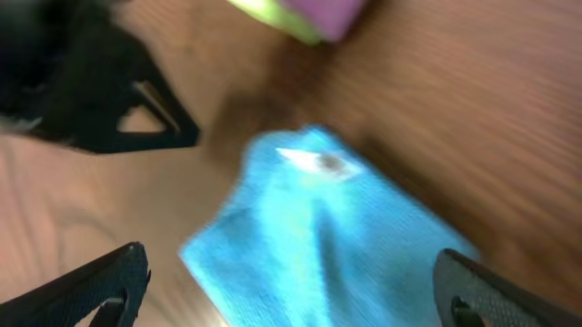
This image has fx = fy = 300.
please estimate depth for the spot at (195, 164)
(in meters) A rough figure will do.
0.27 meters.

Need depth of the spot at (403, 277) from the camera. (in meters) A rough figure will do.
0.18 meters.

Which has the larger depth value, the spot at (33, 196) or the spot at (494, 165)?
The spot at (33, 196).

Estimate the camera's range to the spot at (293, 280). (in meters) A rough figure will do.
0.19 meters.

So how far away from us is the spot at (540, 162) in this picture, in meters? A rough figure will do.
0.19 meters.

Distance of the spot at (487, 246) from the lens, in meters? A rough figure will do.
0.18 meters.

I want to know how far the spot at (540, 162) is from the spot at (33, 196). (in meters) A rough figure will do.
0.47 meters.

